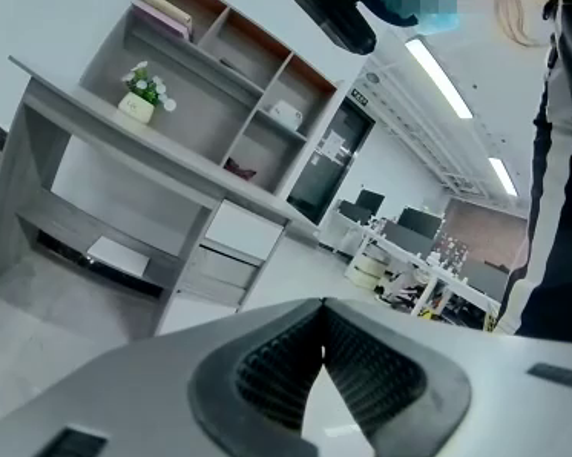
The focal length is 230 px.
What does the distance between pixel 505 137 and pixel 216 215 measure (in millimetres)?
4024

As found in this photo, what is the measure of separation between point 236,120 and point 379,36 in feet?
3.195

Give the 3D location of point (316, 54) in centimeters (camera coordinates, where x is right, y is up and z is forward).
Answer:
(13.0, 86.0, 94.0)

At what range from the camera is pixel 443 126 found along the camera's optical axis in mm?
3087

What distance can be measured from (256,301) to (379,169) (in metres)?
3.784

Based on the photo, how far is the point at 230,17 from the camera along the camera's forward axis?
720 mm

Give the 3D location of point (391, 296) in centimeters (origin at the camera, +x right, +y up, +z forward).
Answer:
(157.1, -108.6, 329.4)

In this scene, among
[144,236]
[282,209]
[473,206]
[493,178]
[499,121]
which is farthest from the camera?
[473,206]

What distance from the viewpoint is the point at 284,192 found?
1126 mm

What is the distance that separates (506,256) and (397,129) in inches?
141.91

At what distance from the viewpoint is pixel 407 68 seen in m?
2.353

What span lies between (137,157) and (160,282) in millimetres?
474

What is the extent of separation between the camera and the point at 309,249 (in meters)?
4.229

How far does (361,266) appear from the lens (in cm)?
350.3

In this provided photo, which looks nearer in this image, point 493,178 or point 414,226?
point 414,226

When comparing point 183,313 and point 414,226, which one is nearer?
point 183,313

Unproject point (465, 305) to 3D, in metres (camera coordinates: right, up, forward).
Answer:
(2.478, -1.211, 2.700)

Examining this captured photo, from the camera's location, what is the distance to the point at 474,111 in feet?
7.668

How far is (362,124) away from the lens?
419.0 cm

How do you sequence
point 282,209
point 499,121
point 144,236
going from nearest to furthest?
point 282,209, point 144,236, point 499,121

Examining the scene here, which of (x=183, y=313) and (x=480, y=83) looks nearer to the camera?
(x=183, y=313)

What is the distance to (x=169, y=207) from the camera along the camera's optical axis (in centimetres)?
98.9

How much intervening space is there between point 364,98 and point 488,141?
2211mm
